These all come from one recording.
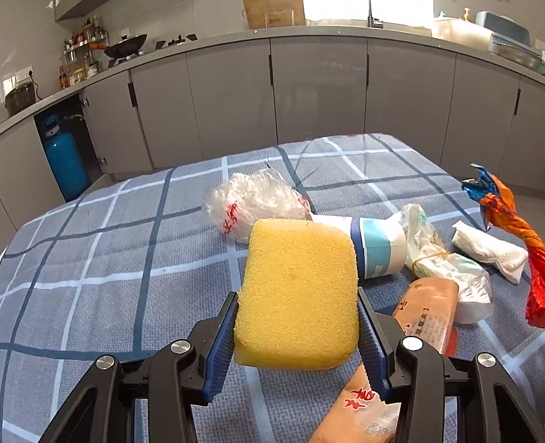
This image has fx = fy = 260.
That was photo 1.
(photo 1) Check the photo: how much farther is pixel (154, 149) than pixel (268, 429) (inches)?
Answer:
51.7
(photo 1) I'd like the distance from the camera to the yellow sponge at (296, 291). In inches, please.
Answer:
4.1
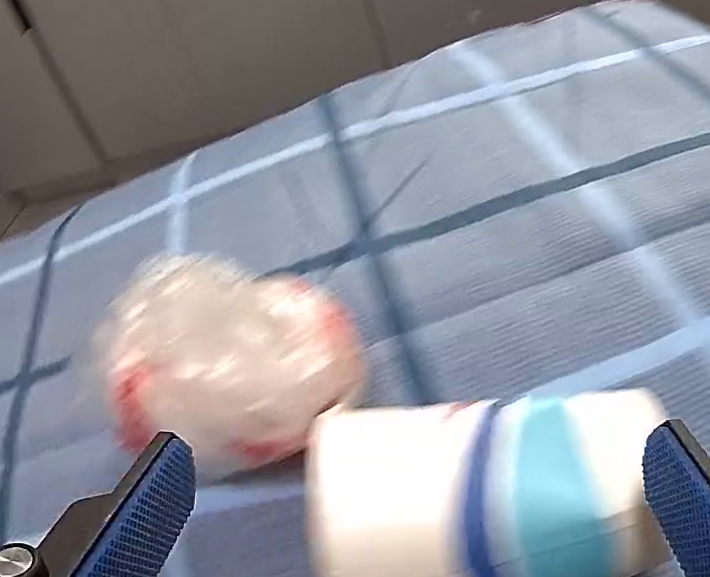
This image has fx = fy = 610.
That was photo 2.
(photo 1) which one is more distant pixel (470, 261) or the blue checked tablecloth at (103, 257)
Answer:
blue checked tablecloth at (103, 257)
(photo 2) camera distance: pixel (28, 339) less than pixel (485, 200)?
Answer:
No
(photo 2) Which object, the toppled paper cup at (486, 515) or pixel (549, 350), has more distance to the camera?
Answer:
pixel (549, 350)
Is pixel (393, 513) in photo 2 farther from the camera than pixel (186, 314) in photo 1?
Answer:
No
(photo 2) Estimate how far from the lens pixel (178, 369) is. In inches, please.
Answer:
7.6
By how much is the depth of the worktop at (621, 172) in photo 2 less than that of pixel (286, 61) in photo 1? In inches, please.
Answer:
29.7
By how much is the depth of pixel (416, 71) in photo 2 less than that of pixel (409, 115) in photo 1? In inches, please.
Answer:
25.6
